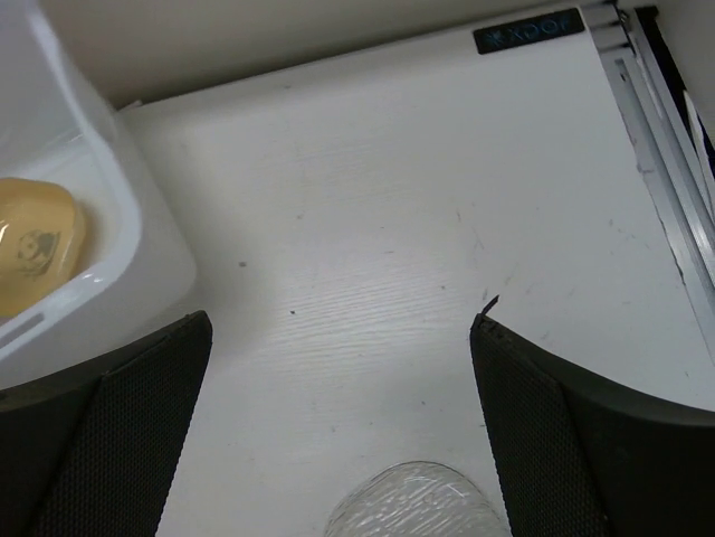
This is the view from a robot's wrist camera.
As for the orange plate at (35, 242) and the point at (17, 349), the farther away is the orange plate at (35, 242).
As for the point at (150, 303) and the point at (373, 90), the farther away is the point at (373, 90).
As for the point at (493, 333) and the point at (48, 39), the farther away is the point at (48, 39).
As for the point at (560, 156) and the point at (555, 404), the farther away is the point at (560, 156).
A straight line from the point at (17, 349) to the orange plate at (35, 242) would be 22.7 cm long.
